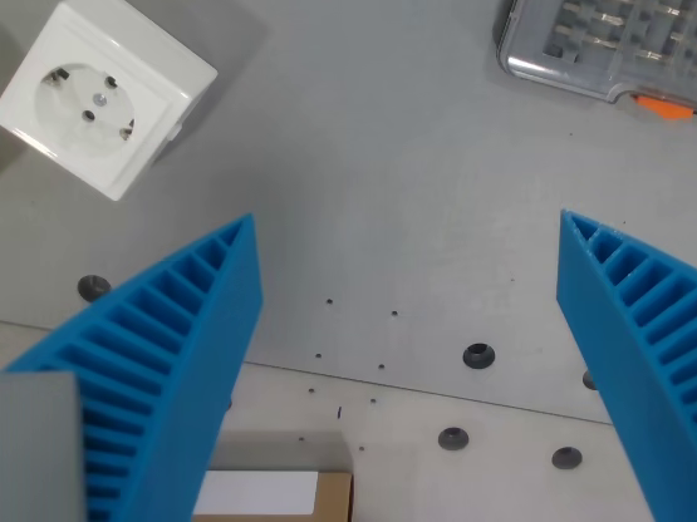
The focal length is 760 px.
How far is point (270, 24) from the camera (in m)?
0.346
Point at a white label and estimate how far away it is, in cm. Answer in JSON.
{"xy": [270, 493], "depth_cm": 44.3}
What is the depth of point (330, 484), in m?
0.447
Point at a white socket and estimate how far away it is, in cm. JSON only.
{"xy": [102, 87], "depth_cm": 32.5}
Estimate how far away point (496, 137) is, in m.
0.370
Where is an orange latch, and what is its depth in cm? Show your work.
Pixel: (663, 108)
Edge pixels: (636, 102), (692, 116)
Size in pixels = √((692 - 636)² + (116 - 102)²) = 58 px
True size ≈ 2.6 cm
Distance = focal length × true size / size in pixels = 760 × 2.6 / 58 = 34.1 cm
